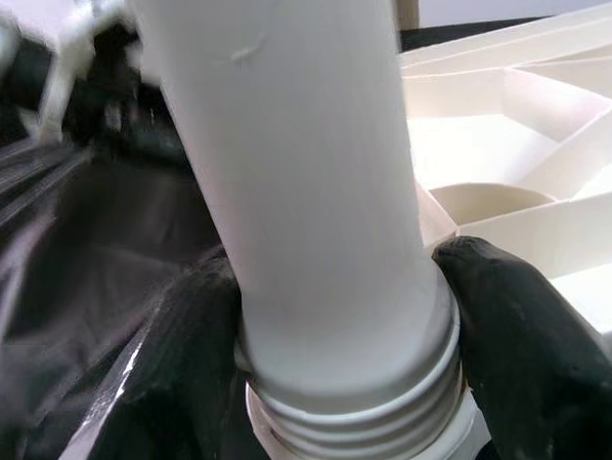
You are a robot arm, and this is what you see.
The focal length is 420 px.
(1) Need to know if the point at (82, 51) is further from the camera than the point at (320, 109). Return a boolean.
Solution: true
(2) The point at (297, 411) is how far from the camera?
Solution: approx. 7.5 centimetres
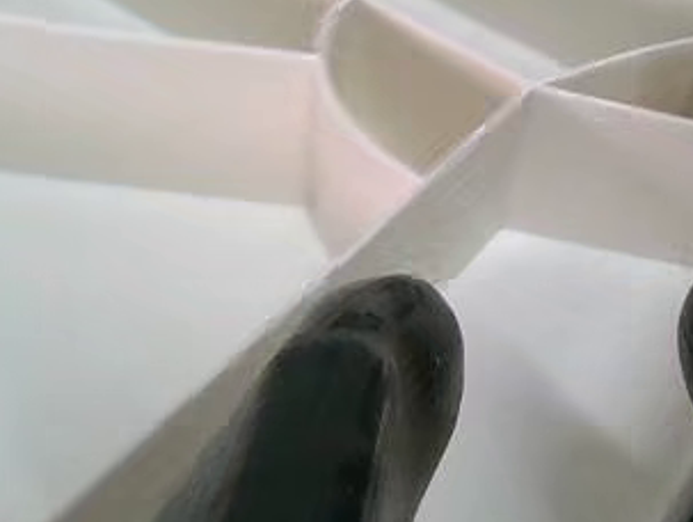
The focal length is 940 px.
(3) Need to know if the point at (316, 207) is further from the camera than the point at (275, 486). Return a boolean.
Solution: true
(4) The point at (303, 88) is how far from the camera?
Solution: approx. 17.0 centimetres
